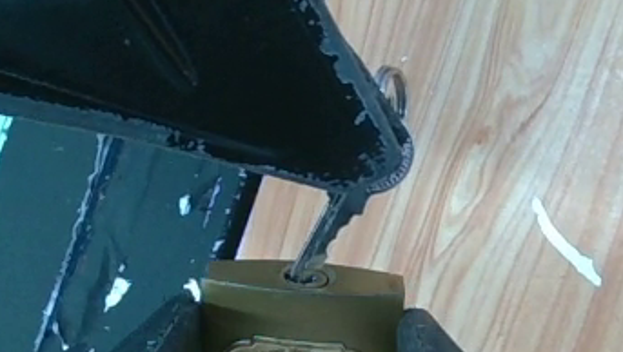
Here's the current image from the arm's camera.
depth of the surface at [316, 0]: 11 centimetres
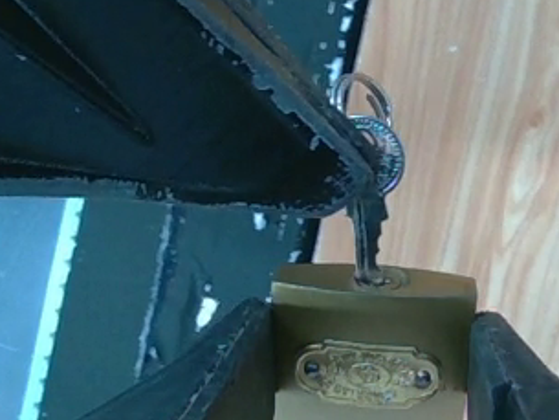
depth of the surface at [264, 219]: 31 centimetres
